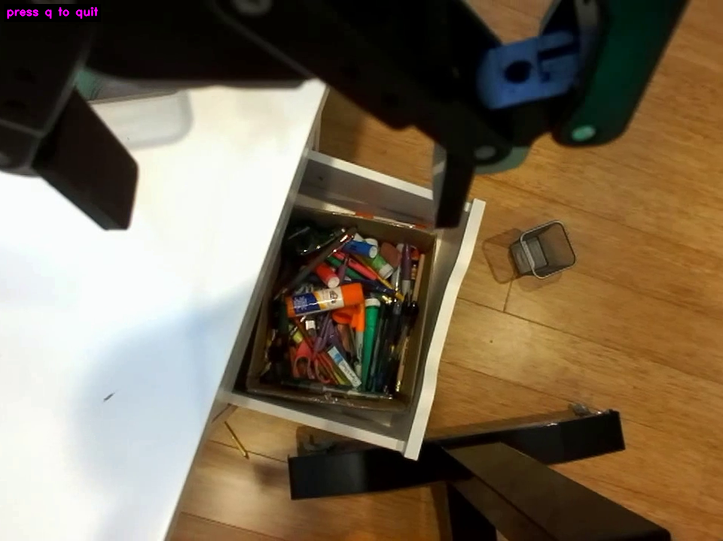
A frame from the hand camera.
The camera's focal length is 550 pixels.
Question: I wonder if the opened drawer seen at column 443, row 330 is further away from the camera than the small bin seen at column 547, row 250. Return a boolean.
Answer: False

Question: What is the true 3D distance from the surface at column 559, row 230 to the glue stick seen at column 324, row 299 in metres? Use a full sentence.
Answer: From the surface at column 559, row 230 to the glue stick seen at column 324, row 299 it is 0.602 meters.

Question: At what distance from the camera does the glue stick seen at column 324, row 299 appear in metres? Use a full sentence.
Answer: Along the camera's viewing axis, the glue stick seen at column 324, row 299 is 0.735 meters out.

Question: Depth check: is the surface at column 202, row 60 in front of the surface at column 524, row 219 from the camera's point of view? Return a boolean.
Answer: True

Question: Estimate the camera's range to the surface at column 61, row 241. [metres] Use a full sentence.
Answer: The camera's distance to the surface at column 61, row 241 comes out to 0.377 meters.

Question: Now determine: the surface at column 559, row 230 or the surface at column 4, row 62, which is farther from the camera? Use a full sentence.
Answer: Of the surface at column 559, row 230 and the surface at column 4, row 62, the camera is farther from the surface at column 559, row 230.

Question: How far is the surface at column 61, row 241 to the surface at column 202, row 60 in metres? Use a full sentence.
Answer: Taking depth into account, the surface at column 61, row 241 and the surface at column 202, row 60 are 0.334 meters apart.

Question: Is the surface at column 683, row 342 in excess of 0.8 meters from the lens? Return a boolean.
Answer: True

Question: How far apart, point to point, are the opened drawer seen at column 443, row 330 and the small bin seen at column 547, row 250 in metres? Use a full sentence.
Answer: As the crow flies, the opened drawer seen at column 443, row 330 to the small bin seen at column 547, row 250 is 0.548 meters.

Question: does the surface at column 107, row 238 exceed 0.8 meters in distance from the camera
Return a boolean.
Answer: False

